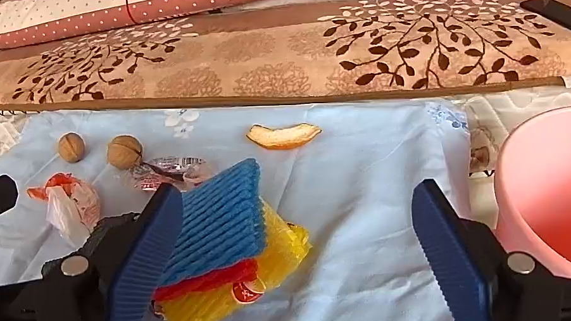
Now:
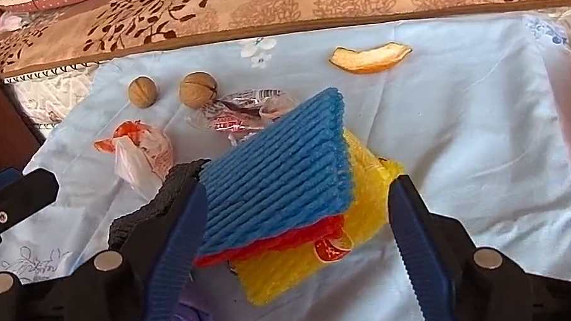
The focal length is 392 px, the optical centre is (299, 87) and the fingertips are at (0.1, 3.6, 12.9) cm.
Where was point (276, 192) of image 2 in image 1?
[202, 239]
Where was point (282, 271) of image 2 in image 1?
[203, 309]
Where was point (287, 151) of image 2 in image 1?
[212, 207]
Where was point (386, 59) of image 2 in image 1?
[298, 138]
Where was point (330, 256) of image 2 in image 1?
[245, 297]
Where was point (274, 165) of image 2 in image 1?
[200, 218]
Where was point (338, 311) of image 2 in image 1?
out of view
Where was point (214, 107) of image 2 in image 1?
[141, 169]
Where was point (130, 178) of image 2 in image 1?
[61, 226]
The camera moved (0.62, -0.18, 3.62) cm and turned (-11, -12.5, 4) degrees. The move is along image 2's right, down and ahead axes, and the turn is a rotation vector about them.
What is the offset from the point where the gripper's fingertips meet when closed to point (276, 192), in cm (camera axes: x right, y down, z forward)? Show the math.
In image 1: (202, 239)
Lens distortion: too large to triangulate
Estimated depth ≈ 14.5 cm
Right of the camera = (x - centre x) · depth / focal length = (276 - 299) · 14.5 / 392 = -0.9 cm
Down from the camera = (y - centre y) · depth / focal length = (192 - 87) · 14.5 / 392 = 3.9 cm
From the fingertips = (right, down, depth) - fingertips = (-0.9, 3.9, 14.5) - (0.1, 3.6, 12.9) = (-1.0, 0.3, 1.6) cm
Between the fingers? maybe
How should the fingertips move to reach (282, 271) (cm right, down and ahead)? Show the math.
In image 1: (203, 309)
Lens distortion: too large to triangulate
Estimated depth ≈ 16.0 cm
Right of the camera ≈ -0.8 cm
Down from the camera ≈ 8.2 cm
From the fingertips = (right, down, depth) - fingertips = (-0.8, 8.2, 16.0) - (0.1, 3.6, 12.9) = (-0.9, 4.6, 3.1) cm
Between the fingers? no
